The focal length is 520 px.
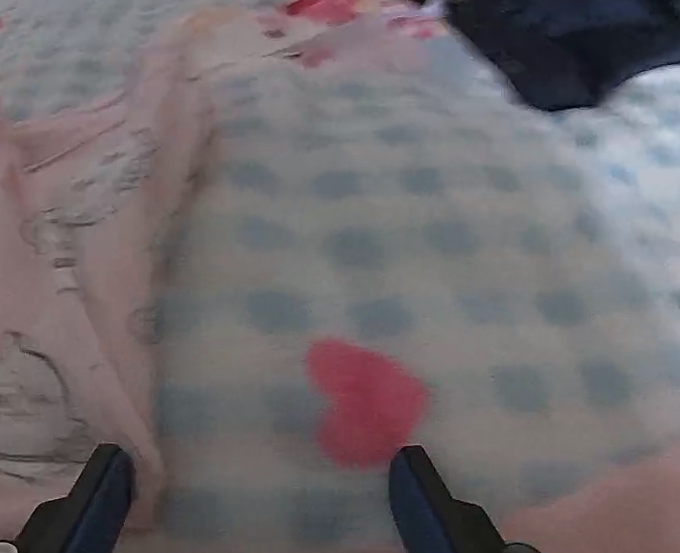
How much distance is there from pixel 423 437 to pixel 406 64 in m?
0.221

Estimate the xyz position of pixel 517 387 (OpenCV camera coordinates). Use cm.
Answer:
(4.8, 2.8, 13.1)

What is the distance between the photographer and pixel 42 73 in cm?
25.1

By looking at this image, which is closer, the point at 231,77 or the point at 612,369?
the point at 612,369

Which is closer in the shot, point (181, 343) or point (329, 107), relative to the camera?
point (181, 343)

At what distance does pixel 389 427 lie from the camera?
0.399 ft

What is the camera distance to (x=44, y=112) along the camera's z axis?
0.718 ft

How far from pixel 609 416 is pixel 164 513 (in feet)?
0.389

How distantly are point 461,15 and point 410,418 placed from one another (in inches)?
11.58

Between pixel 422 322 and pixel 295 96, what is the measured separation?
13.5cm

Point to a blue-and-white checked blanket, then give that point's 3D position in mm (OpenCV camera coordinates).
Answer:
(511,244), at (57, -11, 164)

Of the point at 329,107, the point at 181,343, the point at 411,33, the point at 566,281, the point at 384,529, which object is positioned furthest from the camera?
the point at 411,33

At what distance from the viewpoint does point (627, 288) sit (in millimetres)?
154

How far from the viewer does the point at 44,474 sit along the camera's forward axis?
10.3 centimetres

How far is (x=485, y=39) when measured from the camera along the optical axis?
296mm

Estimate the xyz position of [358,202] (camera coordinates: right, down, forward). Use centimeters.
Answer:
(0.6, -2.5, 17.2)

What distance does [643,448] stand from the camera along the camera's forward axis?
0.119 metres

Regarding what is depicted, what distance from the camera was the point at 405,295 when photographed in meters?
0.148
